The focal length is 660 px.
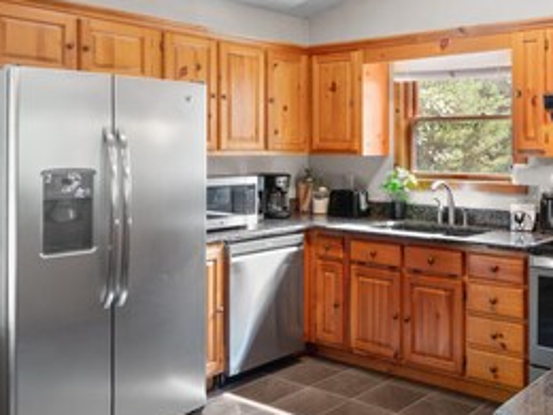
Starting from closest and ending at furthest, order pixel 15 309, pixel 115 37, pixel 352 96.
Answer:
pixel 15 309 → pixel 115 37 → pixel 352 96

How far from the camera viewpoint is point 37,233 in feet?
10.2

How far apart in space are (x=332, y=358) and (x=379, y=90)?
6.24 ft

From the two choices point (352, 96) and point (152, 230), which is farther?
point (352, 96)

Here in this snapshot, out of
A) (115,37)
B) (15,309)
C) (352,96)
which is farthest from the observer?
(352,96)

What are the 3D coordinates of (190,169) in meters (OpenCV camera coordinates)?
(-0.42, -0.20, 3.60)

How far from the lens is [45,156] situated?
312cm

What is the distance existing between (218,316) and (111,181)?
1.13m

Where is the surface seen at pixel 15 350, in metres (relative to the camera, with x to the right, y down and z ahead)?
(-1.05, 0.60, 3.08)

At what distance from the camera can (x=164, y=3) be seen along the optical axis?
14.6 feet

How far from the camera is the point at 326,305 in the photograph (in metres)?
4.40

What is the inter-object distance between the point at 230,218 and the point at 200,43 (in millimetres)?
1101

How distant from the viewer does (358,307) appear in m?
4.21

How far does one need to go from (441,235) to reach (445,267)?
0.74ft

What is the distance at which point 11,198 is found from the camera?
3.06m

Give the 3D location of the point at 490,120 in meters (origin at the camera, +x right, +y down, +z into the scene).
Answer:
(1.44, -0.59, 4.25)

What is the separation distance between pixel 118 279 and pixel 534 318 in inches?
82.7

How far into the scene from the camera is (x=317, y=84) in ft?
16.1

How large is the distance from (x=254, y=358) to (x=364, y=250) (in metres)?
0.95

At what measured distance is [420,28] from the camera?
14.6 ft

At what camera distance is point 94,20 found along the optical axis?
3816mm

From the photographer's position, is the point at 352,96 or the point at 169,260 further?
the point at 352,96

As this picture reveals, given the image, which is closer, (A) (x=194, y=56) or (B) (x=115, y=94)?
(B) (x=115, y=94)
